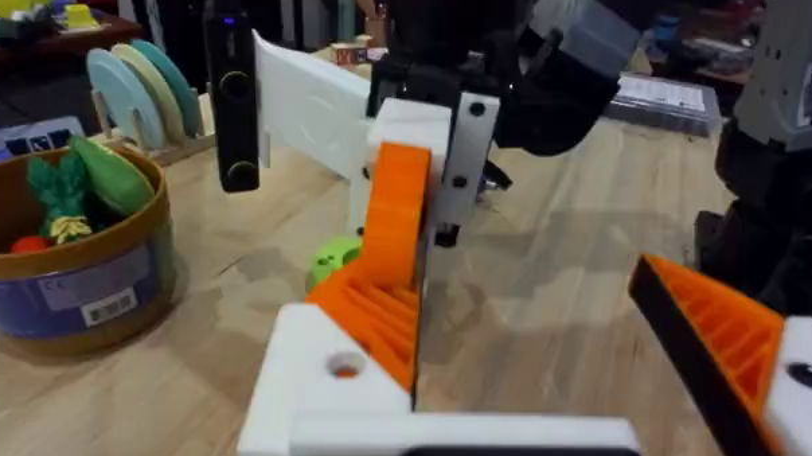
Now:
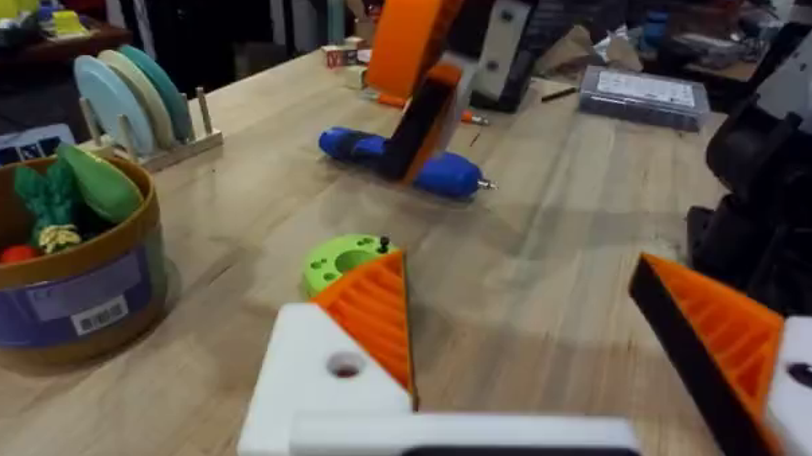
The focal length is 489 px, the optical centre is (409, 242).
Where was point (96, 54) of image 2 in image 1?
[108, 47]
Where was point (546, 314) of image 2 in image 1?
[552, 315]
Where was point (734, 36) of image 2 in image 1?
[745, 42]
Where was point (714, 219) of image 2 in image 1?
[722, 224]
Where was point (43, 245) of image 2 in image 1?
[54, 236]
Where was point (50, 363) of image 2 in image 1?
[58, 353]
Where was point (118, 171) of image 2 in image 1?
[130, 164]
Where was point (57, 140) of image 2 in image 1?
[66, 132]
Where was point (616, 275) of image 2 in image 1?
[623, 278]
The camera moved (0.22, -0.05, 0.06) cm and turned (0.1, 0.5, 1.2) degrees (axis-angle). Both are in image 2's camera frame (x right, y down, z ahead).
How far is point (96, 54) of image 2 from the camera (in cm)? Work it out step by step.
In image 1: (108, 47)
Lens distortion: small
With the camera's turn undone = (108, 47) rotated by (-0.1, -0.5, -1.2) degrees = (98, 53)
Disparity in x = 98 - 96 = 2 px, too small to triangulate
Depth ≈ 136.7 cm
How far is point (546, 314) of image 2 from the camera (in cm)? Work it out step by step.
In image 1: (552, 315)
Lens distortion: small
With the camera's turn undone = (552, 315) rotated by (-0.1, -0.5, -1.2) degrees = (549, 313)
Disparity in x = 549 - 546 = 3 px, too small to triangulate
Depth ≈ 41.3 cm
